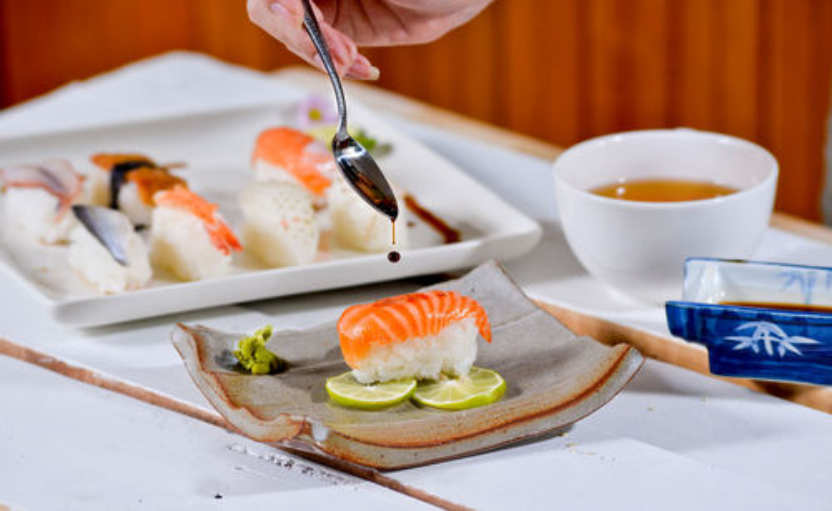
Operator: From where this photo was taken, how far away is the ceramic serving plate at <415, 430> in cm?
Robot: 70.8
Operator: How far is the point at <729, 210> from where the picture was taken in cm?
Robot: 79.7
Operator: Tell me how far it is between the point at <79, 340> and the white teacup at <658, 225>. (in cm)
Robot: 26.3
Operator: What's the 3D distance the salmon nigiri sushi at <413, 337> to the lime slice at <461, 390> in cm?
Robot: 2.9
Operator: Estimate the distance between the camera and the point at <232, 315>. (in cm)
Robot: 84.5
